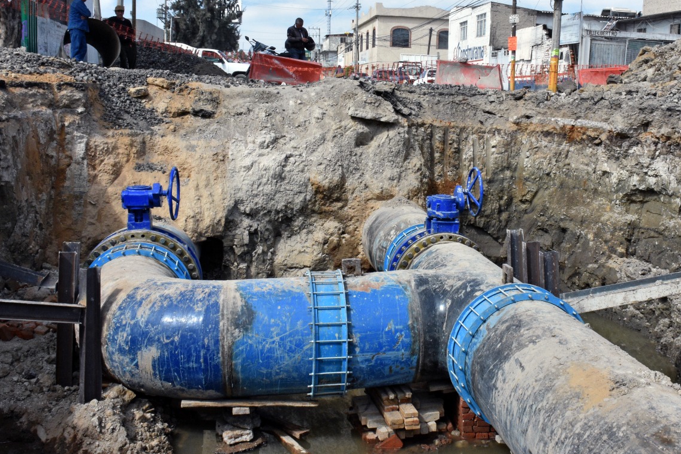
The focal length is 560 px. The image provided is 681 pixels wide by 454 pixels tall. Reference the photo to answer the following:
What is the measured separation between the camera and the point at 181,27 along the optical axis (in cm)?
3480

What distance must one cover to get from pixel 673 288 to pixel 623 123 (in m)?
3.61

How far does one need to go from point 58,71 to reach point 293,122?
352 centimetres

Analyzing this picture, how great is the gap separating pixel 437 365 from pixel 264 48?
16.3 meters

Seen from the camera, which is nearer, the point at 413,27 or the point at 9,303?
the point at 9,303

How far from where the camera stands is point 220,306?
182 inches

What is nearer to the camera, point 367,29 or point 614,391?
point 614,391

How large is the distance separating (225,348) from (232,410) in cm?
79

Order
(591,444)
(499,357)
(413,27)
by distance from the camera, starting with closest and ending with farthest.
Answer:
(591,444)
(499,357)
(413,27)

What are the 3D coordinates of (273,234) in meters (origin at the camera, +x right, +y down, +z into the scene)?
(-1.03, 0.11, 8.61)

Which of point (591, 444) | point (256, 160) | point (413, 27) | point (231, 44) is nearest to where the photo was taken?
point (591, 444)

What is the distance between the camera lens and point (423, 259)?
233 inches

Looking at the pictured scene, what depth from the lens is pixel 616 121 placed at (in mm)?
8546

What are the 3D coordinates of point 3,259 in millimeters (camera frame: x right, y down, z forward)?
(-4026, 392, 6713)

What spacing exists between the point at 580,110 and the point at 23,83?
8.36 m

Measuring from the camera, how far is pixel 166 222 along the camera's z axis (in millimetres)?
7643

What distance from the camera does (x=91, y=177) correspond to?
26.1 feet

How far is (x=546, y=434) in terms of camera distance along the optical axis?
10.1 ft

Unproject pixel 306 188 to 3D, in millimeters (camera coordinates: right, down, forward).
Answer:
(-523, -584, 8488)

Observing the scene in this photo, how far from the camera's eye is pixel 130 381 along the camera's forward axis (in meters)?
4.74

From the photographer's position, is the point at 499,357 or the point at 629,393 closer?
the point at 629,393

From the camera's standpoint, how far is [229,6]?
34910mm

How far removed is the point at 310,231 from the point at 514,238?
13.3 ft
